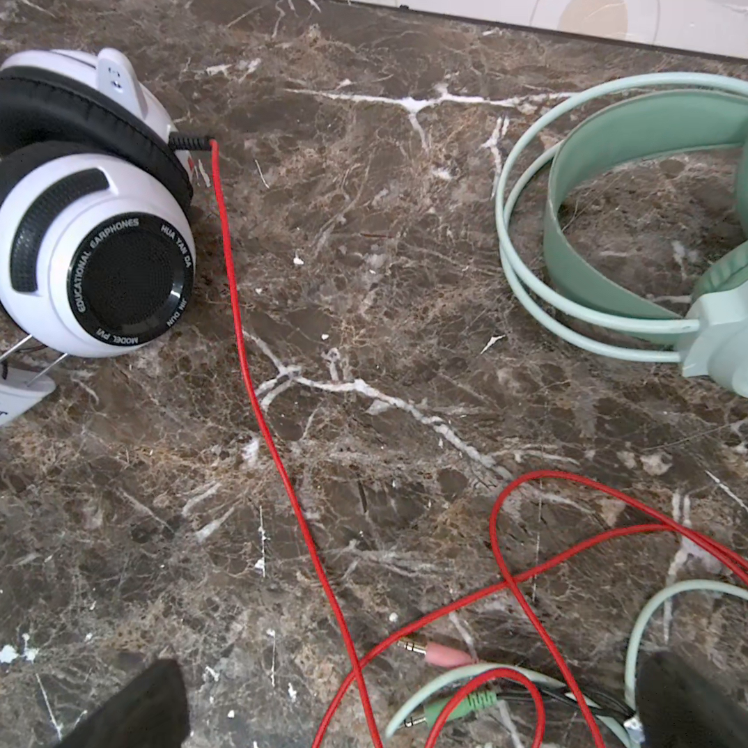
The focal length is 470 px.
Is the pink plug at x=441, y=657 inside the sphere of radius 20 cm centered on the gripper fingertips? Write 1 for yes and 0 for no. 1
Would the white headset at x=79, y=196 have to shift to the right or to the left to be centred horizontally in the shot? right
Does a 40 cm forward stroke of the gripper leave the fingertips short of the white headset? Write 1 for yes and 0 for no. 0
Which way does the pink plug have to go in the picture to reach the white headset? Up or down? up
